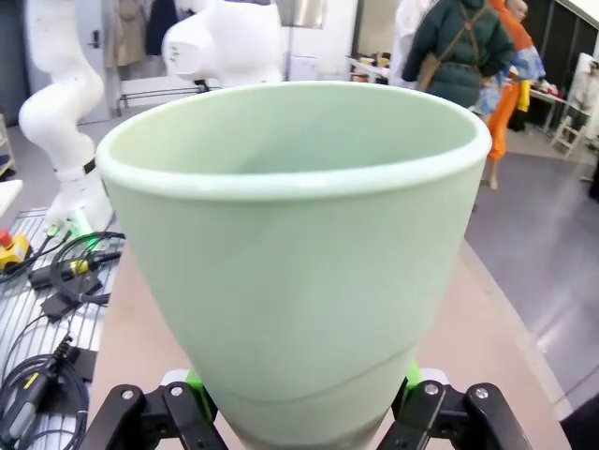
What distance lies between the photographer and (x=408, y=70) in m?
1.72

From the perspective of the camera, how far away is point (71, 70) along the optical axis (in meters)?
0.54

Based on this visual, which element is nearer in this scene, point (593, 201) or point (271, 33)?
point (271, 33)

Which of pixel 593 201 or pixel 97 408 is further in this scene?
pixel 593 201

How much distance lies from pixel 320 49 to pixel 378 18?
860mm

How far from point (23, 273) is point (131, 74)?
11.540 feet

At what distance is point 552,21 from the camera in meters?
3.23

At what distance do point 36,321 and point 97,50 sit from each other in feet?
11.10

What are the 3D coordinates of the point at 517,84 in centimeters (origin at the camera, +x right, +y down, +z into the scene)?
(157.8, -111.0, 195.6)

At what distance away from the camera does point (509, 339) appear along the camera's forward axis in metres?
0.43

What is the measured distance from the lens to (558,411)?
3.619 ft

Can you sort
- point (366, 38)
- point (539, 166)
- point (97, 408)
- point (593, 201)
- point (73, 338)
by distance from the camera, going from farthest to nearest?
point (366, 38) → point (539, 166) → point (593, 201) → point (73, 338) → point (97, 408)

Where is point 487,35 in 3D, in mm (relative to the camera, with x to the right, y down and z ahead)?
(960, -1039, 1349)

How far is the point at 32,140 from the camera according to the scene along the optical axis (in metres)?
0.52

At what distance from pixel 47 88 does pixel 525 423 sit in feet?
3.28

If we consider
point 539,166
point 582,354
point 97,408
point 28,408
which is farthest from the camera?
point 539,166

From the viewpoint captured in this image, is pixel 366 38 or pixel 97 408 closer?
pixel 97 408

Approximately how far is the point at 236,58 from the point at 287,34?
3549 millimetres

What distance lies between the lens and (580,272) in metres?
1.85

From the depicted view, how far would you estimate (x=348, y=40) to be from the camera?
3468 millimetres

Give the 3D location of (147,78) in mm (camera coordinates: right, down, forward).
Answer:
(-1756, -1822, 3349)

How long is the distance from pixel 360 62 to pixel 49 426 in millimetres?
3222

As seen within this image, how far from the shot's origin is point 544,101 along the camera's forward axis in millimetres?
4067
